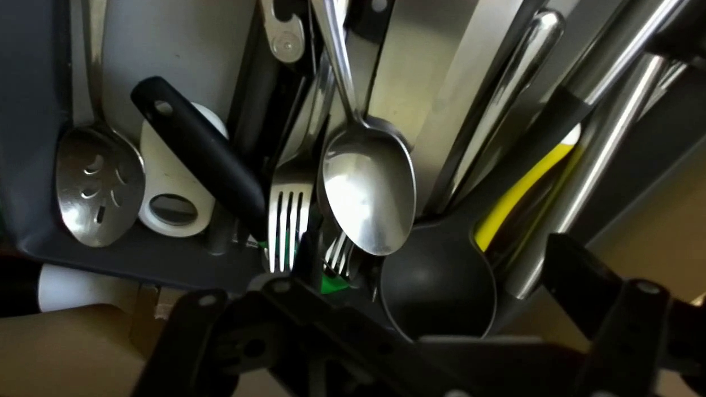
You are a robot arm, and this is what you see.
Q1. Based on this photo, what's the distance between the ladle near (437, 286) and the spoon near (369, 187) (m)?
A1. 0.10 m.

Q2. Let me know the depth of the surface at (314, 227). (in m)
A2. 0.27 m.

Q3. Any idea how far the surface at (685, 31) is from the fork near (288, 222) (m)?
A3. 0.23 m.

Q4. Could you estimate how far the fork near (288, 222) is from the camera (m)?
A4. 0.25 m.

